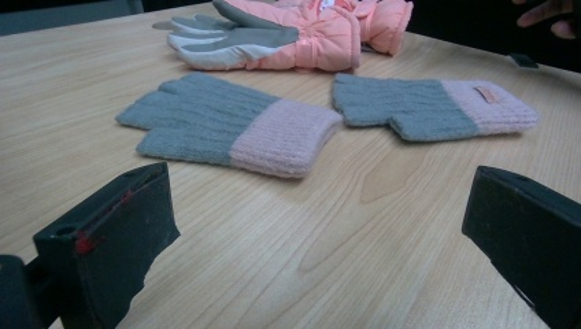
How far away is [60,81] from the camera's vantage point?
279mm

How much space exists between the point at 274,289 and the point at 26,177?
166 millimetres

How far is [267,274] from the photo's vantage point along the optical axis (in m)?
0.137

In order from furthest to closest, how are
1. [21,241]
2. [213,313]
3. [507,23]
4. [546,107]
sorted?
[507,23] > [546,107] > [21,241] > [213,313]

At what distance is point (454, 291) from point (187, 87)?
240 mm

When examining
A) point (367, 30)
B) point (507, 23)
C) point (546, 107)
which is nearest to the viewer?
point (546, 107)

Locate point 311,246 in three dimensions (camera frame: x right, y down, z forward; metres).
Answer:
(0.011, 0.041, 0.151)

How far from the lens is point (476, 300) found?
0.132m

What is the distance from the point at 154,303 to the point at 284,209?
0.254 ft

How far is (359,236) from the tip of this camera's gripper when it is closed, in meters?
0.059

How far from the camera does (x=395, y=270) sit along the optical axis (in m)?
0.142

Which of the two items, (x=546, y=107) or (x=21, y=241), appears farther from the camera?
(x=546, y=107)

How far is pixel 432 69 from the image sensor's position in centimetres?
34.7

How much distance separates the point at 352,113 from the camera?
0.240 m

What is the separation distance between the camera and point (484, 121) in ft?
0.768

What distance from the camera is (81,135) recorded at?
8.42 inches

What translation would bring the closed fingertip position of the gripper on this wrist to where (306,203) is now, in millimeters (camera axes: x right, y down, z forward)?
(-1, 15, 59)

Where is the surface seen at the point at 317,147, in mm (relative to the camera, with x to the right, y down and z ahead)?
(17, -11, 193)

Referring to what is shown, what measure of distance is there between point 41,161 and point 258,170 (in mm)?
140

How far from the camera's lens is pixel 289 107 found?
230 millimetres

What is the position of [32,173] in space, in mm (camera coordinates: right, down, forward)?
(-159, 5, 181)

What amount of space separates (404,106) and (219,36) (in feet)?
0.671

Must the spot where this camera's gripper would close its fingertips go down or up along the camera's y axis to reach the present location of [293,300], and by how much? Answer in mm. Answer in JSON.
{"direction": "down", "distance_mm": 51}

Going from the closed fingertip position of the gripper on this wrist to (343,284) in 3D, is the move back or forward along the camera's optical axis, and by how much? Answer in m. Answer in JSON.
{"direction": "forward", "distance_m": 0.022}

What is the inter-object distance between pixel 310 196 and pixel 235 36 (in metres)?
0.215

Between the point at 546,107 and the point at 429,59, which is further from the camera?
the point at 429,59

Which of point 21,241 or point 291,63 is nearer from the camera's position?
point 21,241
